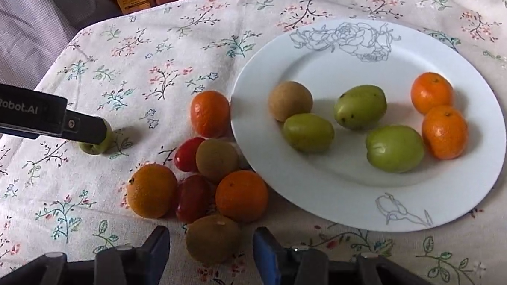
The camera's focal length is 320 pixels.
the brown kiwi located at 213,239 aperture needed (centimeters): 3
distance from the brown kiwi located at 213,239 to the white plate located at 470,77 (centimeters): 23
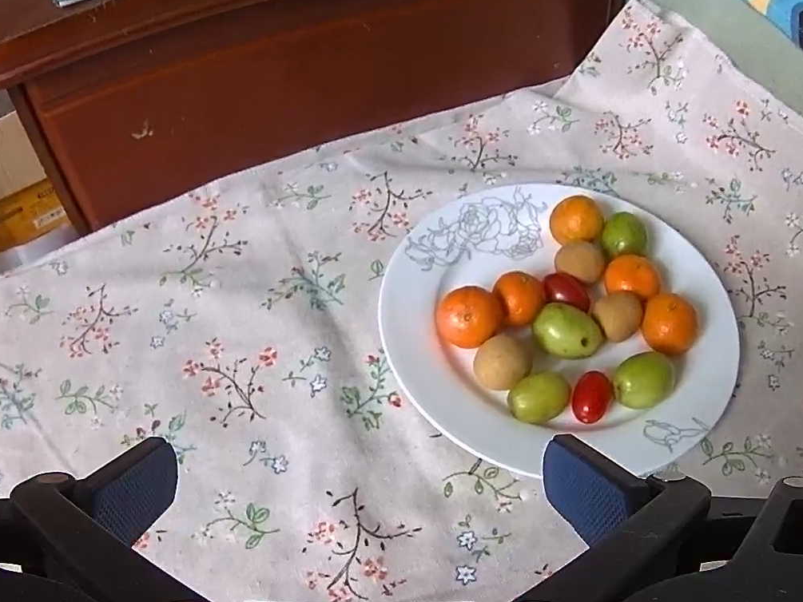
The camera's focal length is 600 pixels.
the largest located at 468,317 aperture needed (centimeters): 4
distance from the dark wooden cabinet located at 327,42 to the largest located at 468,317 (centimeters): 20
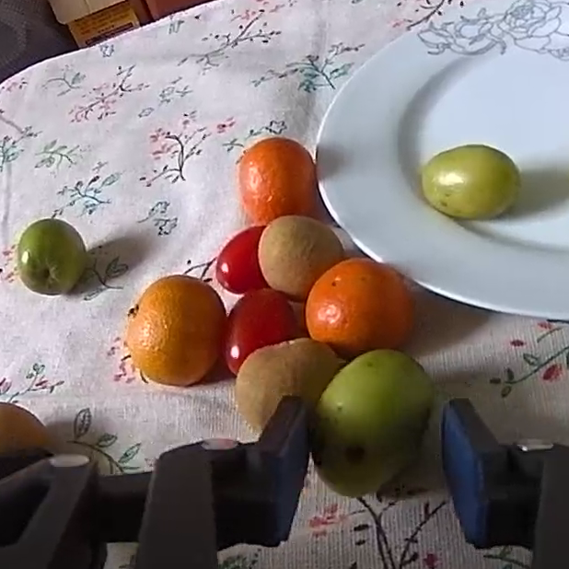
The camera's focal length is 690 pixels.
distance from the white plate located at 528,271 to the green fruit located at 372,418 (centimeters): 8
